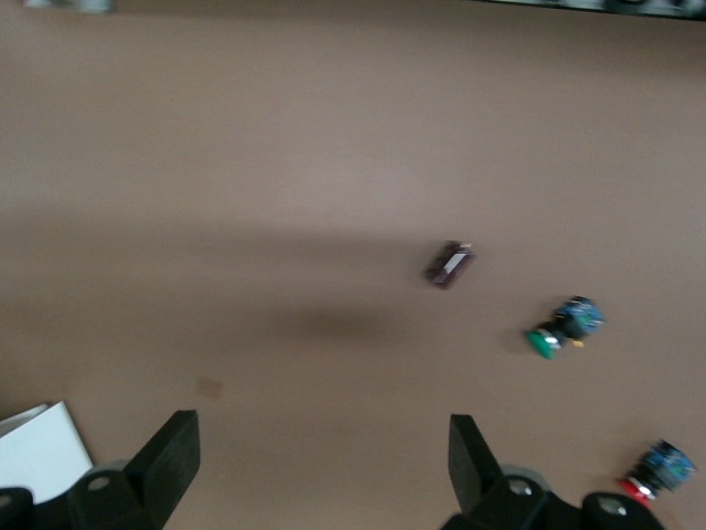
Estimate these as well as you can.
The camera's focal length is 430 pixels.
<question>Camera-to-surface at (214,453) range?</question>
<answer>20.6 inches</answer>
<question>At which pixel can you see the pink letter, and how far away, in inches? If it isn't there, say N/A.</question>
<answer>N/A</answer>
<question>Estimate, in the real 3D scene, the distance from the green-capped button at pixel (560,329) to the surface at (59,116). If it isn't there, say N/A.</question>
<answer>23.9 inches</answer>
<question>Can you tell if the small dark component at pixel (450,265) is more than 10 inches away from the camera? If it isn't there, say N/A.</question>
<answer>yes</answer>
